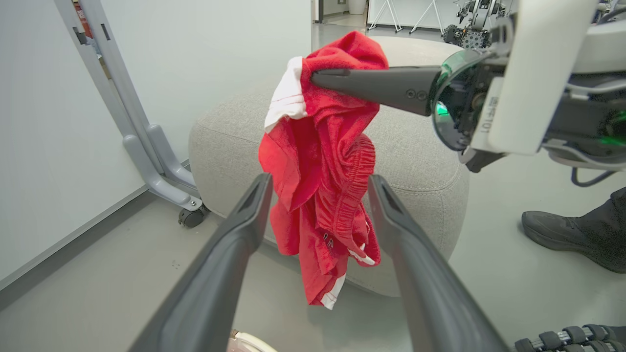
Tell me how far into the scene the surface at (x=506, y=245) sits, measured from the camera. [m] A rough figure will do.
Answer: About 0.63 m
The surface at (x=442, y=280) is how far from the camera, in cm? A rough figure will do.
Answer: About 6 cm
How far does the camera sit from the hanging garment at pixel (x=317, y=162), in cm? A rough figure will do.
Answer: About 18 cm
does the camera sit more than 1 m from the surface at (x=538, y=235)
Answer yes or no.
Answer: No
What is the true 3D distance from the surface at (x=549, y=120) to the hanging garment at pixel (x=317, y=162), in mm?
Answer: About 126 mm
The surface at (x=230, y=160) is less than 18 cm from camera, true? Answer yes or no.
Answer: No
